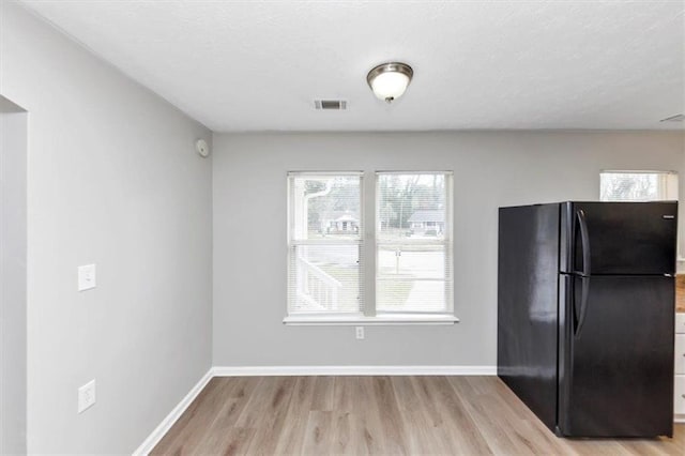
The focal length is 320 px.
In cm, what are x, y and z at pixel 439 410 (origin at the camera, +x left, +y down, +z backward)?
(-78, 147, -259)

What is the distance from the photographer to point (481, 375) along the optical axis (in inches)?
125

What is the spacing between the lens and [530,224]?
2627mm

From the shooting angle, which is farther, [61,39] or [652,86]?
[652,86]

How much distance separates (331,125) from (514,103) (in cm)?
148

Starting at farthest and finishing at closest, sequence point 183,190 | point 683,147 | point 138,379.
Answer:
point 683,147, point 183,190, point 138,379

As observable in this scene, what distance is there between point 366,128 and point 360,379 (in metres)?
2.39

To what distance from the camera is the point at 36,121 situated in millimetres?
1386

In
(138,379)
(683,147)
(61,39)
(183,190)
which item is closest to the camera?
(61,39)

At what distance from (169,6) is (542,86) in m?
2.15

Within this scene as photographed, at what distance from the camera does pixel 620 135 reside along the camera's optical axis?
3.13 meters

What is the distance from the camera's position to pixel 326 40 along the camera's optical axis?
5.12ft

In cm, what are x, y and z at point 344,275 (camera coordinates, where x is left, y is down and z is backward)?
(-2, 48, -325)

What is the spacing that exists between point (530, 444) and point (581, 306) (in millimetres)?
1010

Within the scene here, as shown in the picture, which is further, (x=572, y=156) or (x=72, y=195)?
(x=572, y=156)

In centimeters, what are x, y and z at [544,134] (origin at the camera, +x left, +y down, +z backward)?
(-197, -92, -315)

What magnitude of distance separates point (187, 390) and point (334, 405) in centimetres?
125

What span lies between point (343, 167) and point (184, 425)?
2.51 meters

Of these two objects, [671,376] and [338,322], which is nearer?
[671,376]

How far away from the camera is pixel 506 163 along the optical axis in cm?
315

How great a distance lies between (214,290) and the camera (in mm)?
3203

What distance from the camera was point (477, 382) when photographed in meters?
3.04

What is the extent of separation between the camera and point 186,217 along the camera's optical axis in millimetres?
2701
